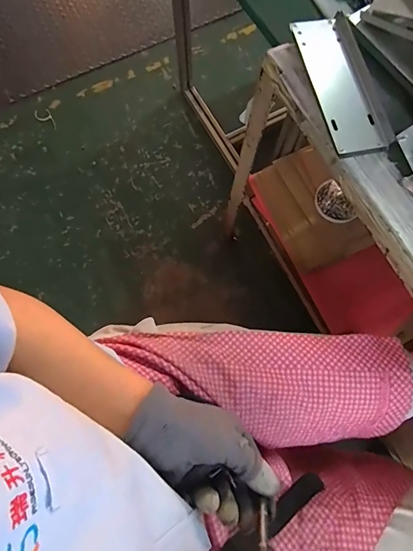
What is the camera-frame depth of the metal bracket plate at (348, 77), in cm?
43.3
